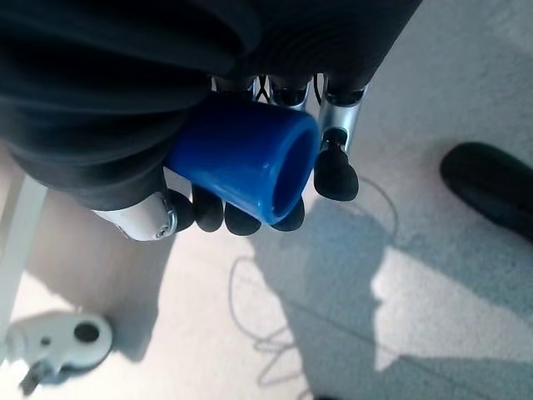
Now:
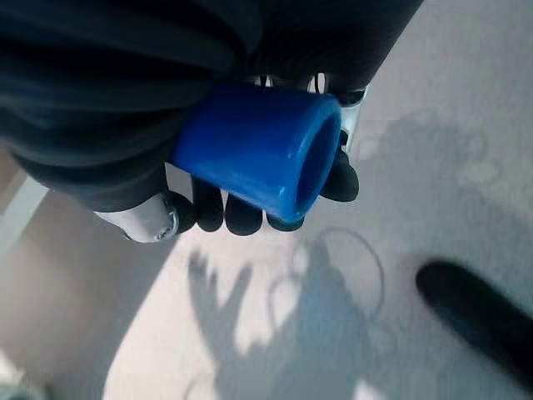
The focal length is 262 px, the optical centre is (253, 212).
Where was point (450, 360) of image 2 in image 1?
[475, 237]
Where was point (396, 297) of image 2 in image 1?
[420, 186]
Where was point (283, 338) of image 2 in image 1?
[310, 241]
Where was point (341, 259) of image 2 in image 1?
[362, 159]
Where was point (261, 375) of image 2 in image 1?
[292, 275]
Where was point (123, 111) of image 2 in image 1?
on the gripper
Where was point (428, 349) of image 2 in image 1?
[453, 231]
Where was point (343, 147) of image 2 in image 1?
on the gripper
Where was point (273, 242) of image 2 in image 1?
hidden
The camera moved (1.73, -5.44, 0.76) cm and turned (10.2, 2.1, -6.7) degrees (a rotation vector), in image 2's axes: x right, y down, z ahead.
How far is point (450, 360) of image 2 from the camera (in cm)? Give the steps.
In image 1: (475, 237)
Lens distortion: small
Corrected for the turn = (475, 237) rotated by (-10.2, -2.1, 6.7) degrees = (461, 310)
Parallax in y = 310 - 360 = -50 px
Pixels from centre = 310 - 212 = 98 px
Depth = (focal length * move down - pixels from centre * move ahead) / parallax = (262 * (-5.44) - 98 * 0.76) / (-50) = (-1425.28 - 74.48) / (-50) = -1499.76 / (-50) = 30.0 cm
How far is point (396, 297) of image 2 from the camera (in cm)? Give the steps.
In image 1: (420, 186)
Lens distortion: small
Corrected for the turn = (420, 186) rotated by (-10.2, -2.1, 6.7) degrees = (407, 252)
Parallax in y = 252 - 297 = -45 px
Pixels from centre = 252 - 212 = 40 px
Depth = (focal length * move down - pixels from centre * move ahead) / parallax = (262 * (-5.44) - 40 * 0.76) / (-45) = (-1425.28 - 30.4) / (-45) = -1455.68 / (-45) = 32.3 cm
